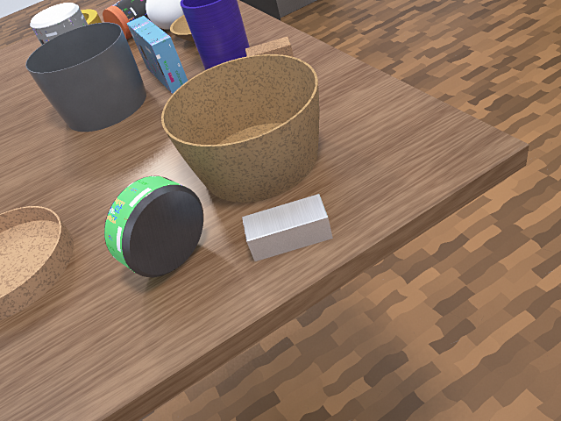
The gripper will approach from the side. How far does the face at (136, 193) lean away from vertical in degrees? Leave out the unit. 88
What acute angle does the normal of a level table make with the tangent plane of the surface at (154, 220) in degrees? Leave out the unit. 0
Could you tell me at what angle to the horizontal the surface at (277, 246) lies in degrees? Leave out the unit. 90
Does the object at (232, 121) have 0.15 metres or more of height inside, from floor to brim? No.
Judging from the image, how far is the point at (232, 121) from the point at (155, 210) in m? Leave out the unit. 0.20
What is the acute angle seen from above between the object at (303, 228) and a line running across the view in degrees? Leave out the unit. 11
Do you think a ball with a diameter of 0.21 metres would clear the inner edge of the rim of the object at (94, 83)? No.
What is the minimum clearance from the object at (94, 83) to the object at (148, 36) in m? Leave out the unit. 0.02
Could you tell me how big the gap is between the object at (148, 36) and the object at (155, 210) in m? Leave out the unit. 0.28
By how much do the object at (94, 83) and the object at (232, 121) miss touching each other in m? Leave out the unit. 0.16
